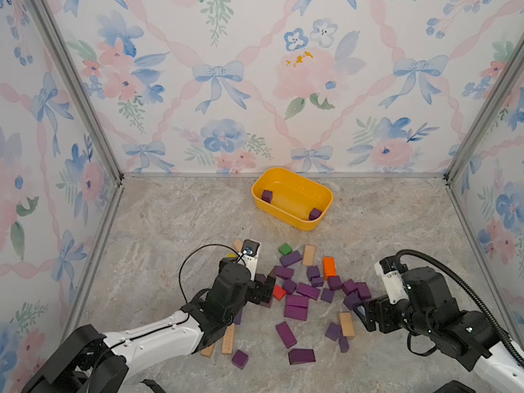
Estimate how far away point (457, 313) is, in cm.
60.2
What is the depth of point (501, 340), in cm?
52.9
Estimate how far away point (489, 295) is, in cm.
95.6
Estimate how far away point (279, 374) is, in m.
0.82
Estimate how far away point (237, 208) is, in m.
1.14
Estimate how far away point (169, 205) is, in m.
1.15
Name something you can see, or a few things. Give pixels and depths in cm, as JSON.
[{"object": "purple cube", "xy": [239, 358], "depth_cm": 82.5}, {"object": "natural wood brick", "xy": [308, 255], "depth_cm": 102.4}, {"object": "purple large block", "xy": [295, 307], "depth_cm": 92.1}, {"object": "orange brick", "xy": [329, 264], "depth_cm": 99.5}, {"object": "purple brick centre slanted", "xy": [304, 290], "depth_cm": 95.6}, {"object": "yellow plastic storage bin", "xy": [295, 195], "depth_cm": 116.6}]
